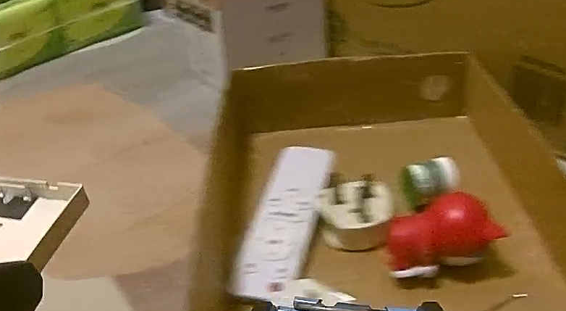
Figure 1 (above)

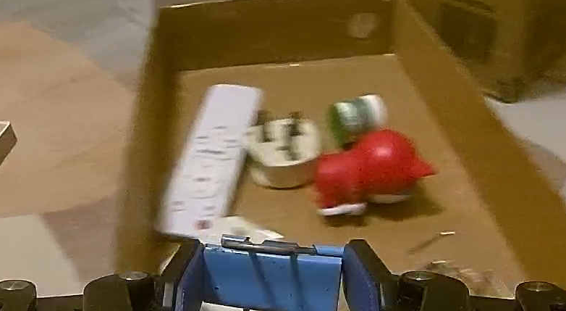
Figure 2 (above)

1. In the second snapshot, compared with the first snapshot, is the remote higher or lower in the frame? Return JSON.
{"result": "higher"}
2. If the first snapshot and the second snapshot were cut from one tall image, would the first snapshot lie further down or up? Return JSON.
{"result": "up"}
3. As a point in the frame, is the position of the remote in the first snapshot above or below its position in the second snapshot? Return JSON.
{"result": "below"}
